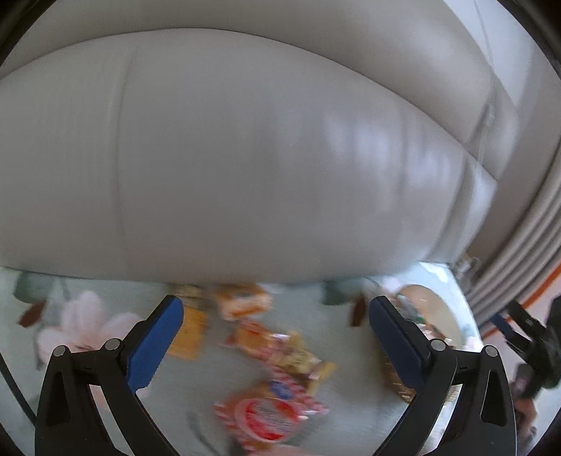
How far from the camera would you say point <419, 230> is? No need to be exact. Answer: About 41 cm.
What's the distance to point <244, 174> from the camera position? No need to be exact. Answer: About 23 cm.
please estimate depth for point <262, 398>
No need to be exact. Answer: About 22 cm.
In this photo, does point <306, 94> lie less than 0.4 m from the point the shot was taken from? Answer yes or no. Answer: Yes.
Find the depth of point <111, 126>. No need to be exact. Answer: About 15 cm.
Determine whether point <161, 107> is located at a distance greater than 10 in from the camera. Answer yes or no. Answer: No.
